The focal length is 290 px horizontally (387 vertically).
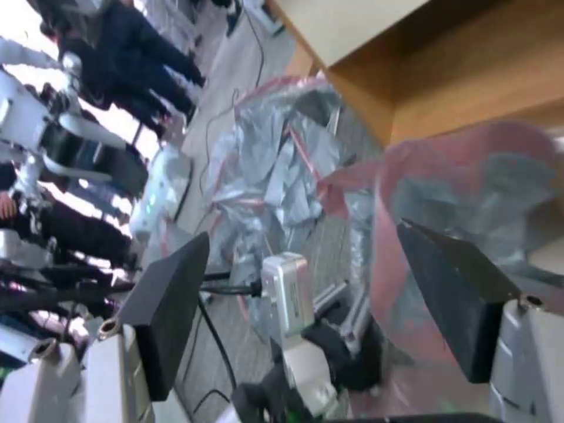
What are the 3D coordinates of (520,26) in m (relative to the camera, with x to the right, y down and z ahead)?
(0.400, -0.233, 0.479)

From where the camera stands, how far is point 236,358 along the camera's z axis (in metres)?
0.878

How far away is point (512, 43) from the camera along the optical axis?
48.0 cm

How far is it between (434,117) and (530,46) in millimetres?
154

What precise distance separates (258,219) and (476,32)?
0.627 m

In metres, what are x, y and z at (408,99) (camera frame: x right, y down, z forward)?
(0.267, -0.179, 0.612)

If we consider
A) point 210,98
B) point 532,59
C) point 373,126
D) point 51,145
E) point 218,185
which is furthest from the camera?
point 210,98

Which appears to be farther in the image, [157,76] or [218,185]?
[157,76]

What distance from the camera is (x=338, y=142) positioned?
0.729 m

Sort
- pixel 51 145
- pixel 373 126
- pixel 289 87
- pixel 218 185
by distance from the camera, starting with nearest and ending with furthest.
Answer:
1. pixel 373 126
2. pixel 289 87
3. pixel 218 185
4. pixel 51 145

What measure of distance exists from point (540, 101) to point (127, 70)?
252.1 centimetres

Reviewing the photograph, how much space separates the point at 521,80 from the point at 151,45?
8.288ft

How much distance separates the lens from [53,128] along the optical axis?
155.7cm

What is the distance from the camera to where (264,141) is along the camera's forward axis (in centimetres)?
91.3

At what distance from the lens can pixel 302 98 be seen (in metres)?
0.824

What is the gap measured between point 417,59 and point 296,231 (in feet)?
1.453

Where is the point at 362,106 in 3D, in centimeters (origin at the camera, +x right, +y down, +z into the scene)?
(15.9, -15.8, 57.3)

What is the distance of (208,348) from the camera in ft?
3.523

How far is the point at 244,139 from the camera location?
3.148 feet

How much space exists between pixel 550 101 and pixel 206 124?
6.697 ft

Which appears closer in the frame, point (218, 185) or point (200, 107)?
point (218, 185)

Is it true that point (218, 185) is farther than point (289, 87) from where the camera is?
Yes

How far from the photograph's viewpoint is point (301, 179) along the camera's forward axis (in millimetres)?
783
